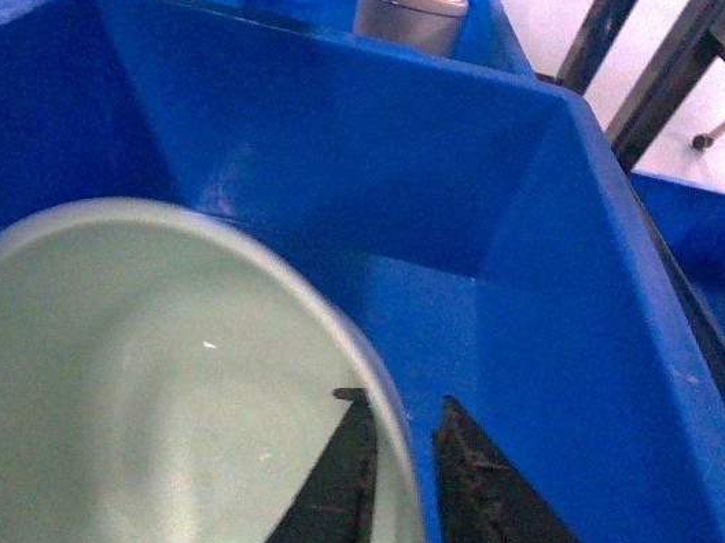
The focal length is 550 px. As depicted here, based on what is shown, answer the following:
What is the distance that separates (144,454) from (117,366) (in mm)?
24

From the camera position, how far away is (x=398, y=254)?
0.457 m

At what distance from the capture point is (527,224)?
377mm

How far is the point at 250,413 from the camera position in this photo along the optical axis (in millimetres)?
136

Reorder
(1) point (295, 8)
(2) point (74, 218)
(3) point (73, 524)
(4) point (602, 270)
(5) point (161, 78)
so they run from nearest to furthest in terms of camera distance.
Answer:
1. (2) point (74, 218)
2. (3) point (73, 524)
3. (4) point (602, 270)
4. (5) point (161, 78)
5. (1) point (295, 8)

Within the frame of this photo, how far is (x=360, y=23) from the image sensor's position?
2.204 feet

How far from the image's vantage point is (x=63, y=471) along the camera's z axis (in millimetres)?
132

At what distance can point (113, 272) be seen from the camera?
118mm

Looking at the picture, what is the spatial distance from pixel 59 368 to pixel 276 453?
0.181 ft

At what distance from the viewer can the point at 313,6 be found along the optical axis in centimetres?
75.3

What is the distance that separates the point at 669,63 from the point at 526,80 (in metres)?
0.458

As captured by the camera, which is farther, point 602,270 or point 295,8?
point 295,8

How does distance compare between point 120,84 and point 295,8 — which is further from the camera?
point 295,8

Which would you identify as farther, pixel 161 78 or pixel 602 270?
pixel 161 78

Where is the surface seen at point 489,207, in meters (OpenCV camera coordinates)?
(0.096, -0.048, 0.421)

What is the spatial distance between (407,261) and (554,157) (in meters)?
0.148

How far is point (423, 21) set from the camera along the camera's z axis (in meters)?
0.634

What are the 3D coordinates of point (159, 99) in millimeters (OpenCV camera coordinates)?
(-147, -125, 398)

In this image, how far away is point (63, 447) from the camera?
0.435 ft

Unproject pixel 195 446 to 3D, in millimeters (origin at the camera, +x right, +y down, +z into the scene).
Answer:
(-43, 45, 139)

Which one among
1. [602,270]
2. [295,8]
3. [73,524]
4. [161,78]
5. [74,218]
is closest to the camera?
[74,218]

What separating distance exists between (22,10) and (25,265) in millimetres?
267

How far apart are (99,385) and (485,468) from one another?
0.100m
